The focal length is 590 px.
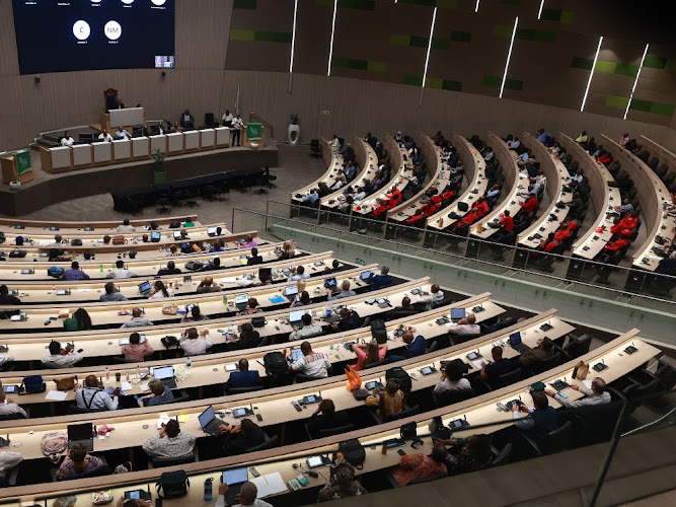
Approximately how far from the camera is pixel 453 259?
11344 millimetres

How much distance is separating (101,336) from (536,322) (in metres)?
6.40

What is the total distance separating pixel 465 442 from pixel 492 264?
27.8ft

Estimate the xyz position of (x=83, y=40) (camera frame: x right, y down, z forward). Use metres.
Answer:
(-8.66, -7.26, 19.82)

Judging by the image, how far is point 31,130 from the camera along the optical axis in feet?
63.2

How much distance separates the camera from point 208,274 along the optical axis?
414 inches

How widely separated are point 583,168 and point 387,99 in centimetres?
921

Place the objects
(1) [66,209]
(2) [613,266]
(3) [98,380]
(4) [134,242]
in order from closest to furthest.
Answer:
(3) [98,380]
(2) [613,266]
(4) [134,242]
(1) [66,209]

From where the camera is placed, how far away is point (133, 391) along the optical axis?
6797 mm

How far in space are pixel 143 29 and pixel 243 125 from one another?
4.92m

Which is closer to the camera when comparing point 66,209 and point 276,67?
point 66,209

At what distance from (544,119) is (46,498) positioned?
22395mm

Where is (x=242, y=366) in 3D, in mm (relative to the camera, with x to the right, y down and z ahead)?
(-1164, 1380, 7158)

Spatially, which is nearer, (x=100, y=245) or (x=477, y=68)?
(x=100, y=245)

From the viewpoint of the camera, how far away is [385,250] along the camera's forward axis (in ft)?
39.1

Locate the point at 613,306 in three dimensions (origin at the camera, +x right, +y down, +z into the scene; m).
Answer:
(4.56, 0.88, 9.86)

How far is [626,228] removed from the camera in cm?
1356

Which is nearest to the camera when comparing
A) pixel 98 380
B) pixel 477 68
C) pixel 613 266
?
pixel 98 380

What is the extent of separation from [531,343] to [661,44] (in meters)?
12.4

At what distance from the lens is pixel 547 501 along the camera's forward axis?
227 centimetres

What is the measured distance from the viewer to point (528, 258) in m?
11.5

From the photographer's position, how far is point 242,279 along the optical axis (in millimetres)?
10447
